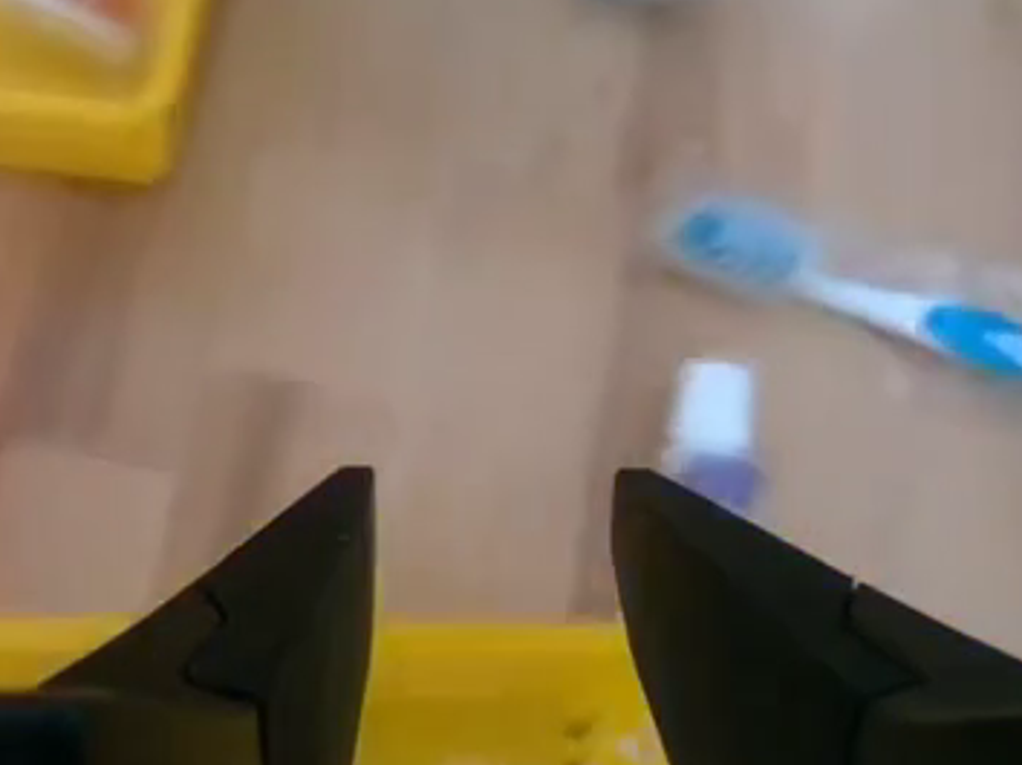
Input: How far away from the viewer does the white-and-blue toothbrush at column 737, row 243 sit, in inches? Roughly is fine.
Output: 9 inches
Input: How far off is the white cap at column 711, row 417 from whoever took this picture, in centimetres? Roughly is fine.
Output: 20 centimetres
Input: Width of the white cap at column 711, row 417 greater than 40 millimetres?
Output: No
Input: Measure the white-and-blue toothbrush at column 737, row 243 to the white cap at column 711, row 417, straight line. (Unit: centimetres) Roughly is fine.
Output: 5 centimetres
